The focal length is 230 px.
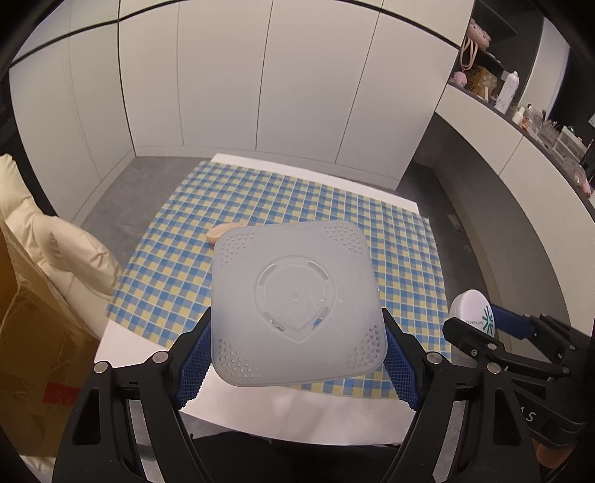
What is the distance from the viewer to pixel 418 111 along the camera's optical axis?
91.0cm

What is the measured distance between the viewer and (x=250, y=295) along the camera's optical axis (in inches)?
3.98

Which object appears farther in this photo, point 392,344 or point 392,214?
point 392,214

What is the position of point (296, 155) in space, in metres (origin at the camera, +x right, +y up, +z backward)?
(0.001, 0.559, -1.245)

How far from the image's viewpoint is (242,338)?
94 mm

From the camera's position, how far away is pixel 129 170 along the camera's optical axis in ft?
3.730

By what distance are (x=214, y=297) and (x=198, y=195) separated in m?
0.399

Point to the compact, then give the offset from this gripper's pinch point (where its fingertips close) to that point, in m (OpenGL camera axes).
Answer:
[472, 310], offset (0.141, -0.012, -0.006)

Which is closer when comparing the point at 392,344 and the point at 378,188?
the point at 392,344

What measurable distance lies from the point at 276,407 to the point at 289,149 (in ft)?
4.099

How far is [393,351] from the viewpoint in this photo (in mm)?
85

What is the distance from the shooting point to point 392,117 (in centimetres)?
97.5

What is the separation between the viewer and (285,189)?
483 mm

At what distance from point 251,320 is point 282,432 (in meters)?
0.237

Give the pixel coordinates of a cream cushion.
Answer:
[63,245]

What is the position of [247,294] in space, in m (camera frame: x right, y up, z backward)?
(-0.022, -0.020, -0.101)

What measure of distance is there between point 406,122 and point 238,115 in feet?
2.966

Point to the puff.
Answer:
(222,229)

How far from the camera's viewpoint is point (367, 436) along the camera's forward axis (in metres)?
0.227

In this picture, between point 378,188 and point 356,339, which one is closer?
point 356,339

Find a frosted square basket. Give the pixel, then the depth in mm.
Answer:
[296,303], 100 mm

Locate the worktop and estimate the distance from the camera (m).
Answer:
[298,420], 0.236 m

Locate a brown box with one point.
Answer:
(34, 353)
